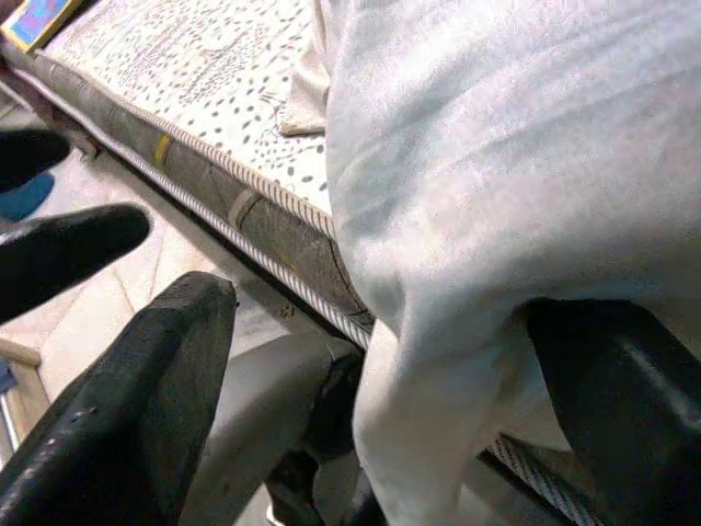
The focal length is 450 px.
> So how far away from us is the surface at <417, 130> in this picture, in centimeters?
9.1 centimeters.
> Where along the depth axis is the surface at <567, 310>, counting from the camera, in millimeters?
79 millimeters.
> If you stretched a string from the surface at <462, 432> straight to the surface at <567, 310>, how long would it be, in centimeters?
5.3 centimeters.
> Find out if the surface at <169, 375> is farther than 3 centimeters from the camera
Yep.
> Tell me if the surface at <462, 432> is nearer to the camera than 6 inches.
Yep.
